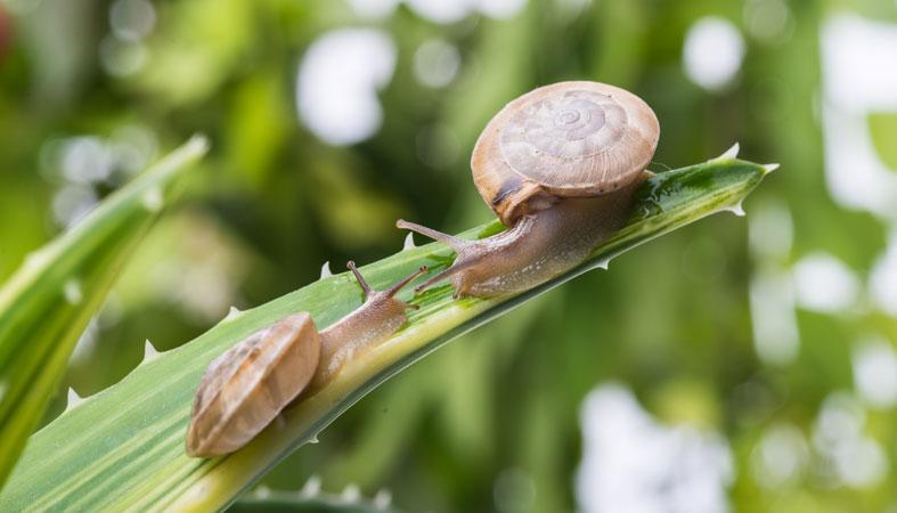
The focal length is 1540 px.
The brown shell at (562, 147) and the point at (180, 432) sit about 6.8 cm from each other.
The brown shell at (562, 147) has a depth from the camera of 20.2 cm.
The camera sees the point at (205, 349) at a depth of 16.6 cm.
